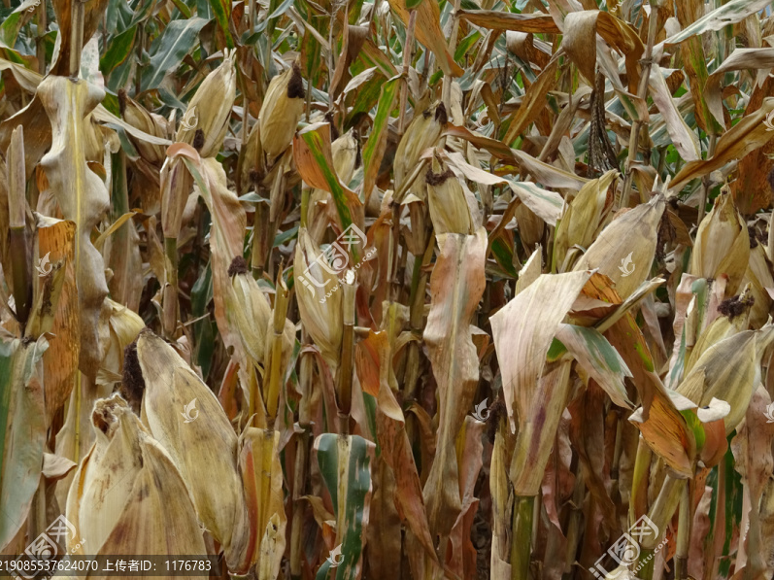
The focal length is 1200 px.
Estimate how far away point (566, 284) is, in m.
1.137
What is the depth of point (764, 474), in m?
1.400
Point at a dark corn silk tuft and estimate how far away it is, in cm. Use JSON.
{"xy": [132, 378], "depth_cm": 111.2}
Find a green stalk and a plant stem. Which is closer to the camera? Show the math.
Green stalk: at (643, 97), depth ≈ 180.5 cm
Plant stem: at (19, 227), depth ≈ 120.1 cm
Depths: 120.1 < 180.5
Closer to the camera: plant stem
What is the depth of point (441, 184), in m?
1.578
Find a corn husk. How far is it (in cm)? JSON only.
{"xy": [196, 443], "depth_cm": 105.9}
